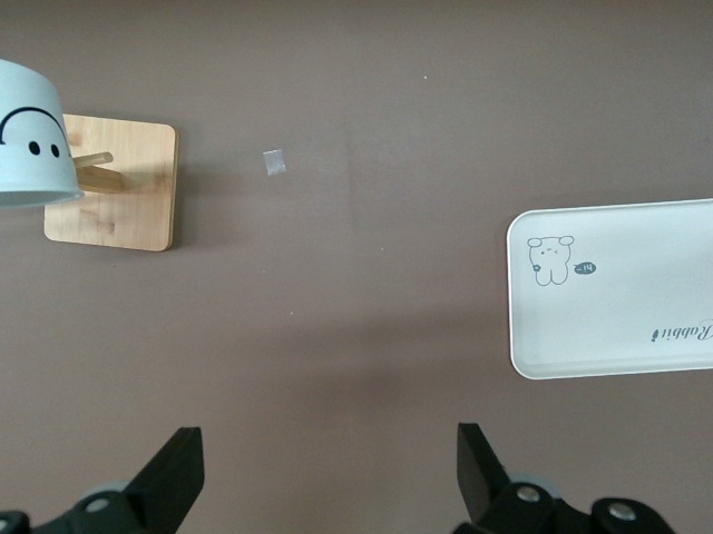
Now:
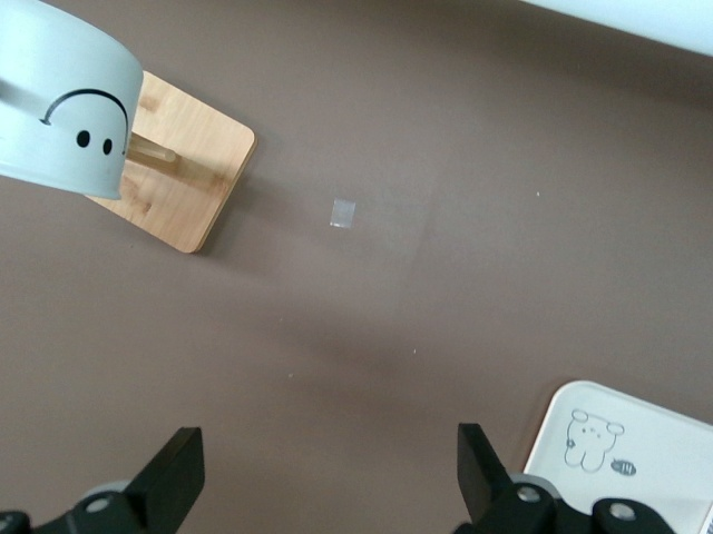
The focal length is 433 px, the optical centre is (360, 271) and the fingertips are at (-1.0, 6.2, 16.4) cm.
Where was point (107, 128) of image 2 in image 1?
[48, 136]
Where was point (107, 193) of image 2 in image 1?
[71, 188]
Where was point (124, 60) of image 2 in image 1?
[36, 79]
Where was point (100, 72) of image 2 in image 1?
[22, 92]
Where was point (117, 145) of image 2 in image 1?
[62, 148]
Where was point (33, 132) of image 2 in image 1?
out of view
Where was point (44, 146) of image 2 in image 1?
[7, 162]
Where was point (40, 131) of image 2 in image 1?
[1, 151]
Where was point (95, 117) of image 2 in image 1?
[35, 129]
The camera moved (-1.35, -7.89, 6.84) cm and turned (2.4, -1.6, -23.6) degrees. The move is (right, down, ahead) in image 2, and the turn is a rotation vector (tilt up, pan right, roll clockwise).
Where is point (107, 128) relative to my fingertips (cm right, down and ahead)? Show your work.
Match in image 1: (48, 136)
Lens distortion: small
Without the rotation = (48, 136) rotated by (-2.4, 1.6, 23.6) degrees = (144, 51)
Disparity in y = 51 - 128 = -77 px
Pixels from centre = 51 - 271 = -220 px
Depth = (focal length × move down - pixels from centre × move ahead) / disparity = (433 × (-7.89) - (-220) × 6.84) / (-77) = (-3416.37 - (-1504.8)) / (-77) = -1911.57 / (-77) = 24.8 cm
Right of the camera ≈ -14.6 cm
Down from the camera ≈ -8.3 cm
Offset = (right, down, depth) - fingertips = (-14.6, -8.3, 24.8) - (-1.0, 6.2, 16.4) = (-13.6, -14.5, 8.4) cm
If I closed now, would that point be between the fingertips? no
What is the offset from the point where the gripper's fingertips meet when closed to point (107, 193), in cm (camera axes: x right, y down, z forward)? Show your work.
Match in image 1: (71, 188)
Lens distortion: small
Without the rotation = (71, 188) rotated by (-2.4, 1.6, 23.6) degrees = (143, 104)
Disparity in y = 104 - 193 = -89 px
Pixels from centre = 104 - 271 = -167 px
Depth = (focal length × move down - pixels from centre × move ahead) / disparity = (433 × (-7.89) - (-167) × 6.84) / (-89) = (-3416.37 - (-1142.28)) / (-89) = -2274.09 / (-89) = 25.6 cm
Right of the camera ≈ -15.1 cm
Down from the camera ≈ -4.7 cm
Offset = (right, down, depth) - fingertips = (-15.1, -4.7, 25.6) - (-1.0, 6.2, 16.4) = (-14.1, -10.9, 9.2) cm
If I closed now, would that point be between the fingertips? no
